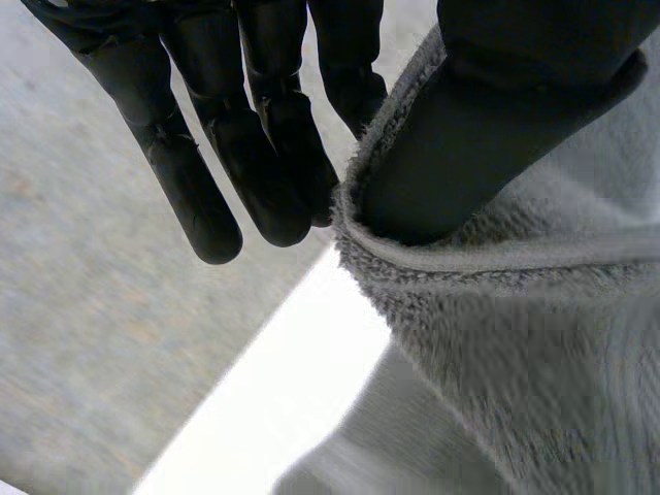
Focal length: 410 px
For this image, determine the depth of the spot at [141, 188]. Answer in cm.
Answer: Approximately 61.6 cm
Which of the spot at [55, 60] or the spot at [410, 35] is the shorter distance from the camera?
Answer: The spot at [55, 60]
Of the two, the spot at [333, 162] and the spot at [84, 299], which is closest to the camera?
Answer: The spot at [84, 299]
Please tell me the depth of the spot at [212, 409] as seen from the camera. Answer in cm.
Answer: Approximately 61.8 cm
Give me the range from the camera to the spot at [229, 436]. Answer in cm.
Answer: Approximately 53.7 cm
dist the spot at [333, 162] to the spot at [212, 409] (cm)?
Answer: Approximately 46.1 cm
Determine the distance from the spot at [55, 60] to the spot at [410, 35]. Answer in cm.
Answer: Approximately 61.1 cm
